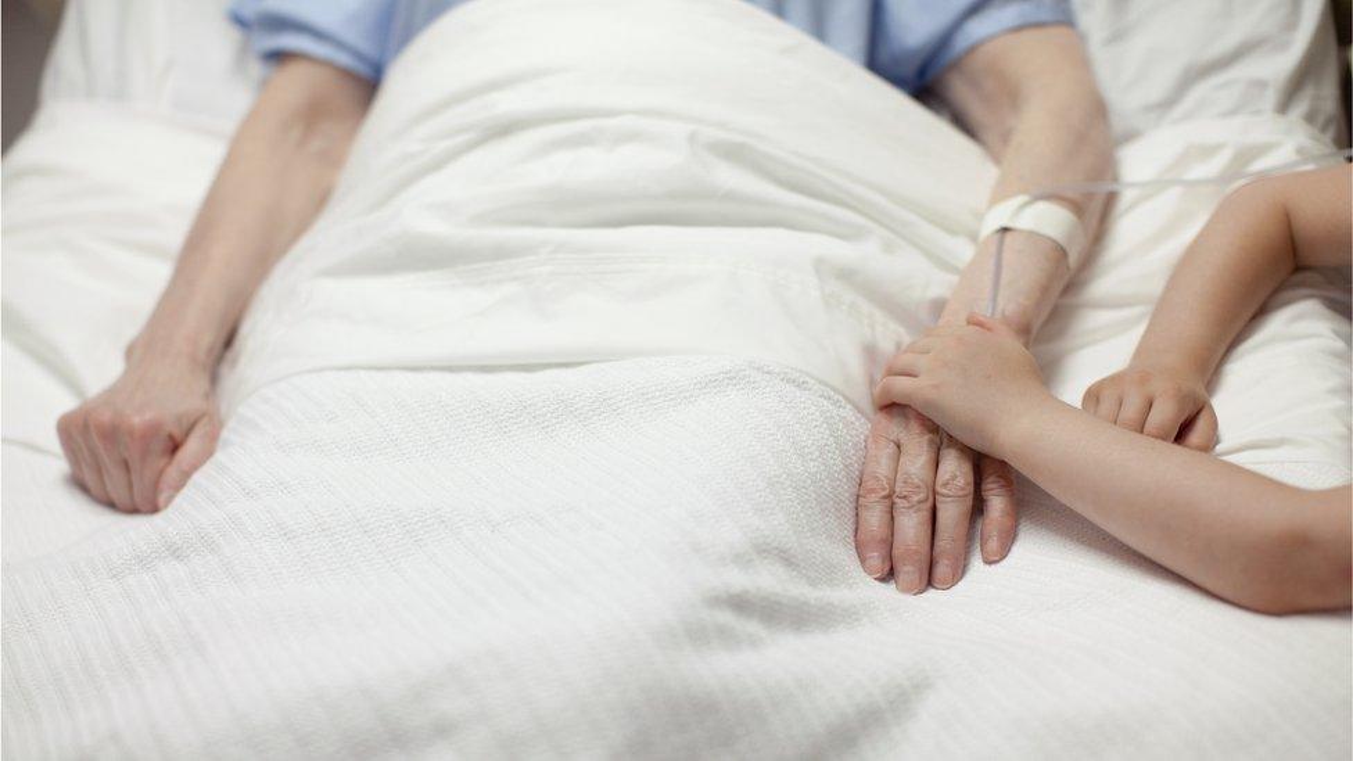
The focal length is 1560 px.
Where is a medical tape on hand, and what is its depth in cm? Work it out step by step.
Position in the image: (1039, 223)
Edges: (987, 210), (1084, 237)
Apparent span = sqrt((1084 - 987)^2 + (237 - 210)^2) = 101 px
Real span ≈ 7.5 cm
Depth = focal length * real span / apparent span = 1560 * 7.5 / 101 = 115.8 cm
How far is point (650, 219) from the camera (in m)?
1.103
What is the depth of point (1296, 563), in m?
0.878
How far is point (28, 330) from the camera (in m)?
1.278
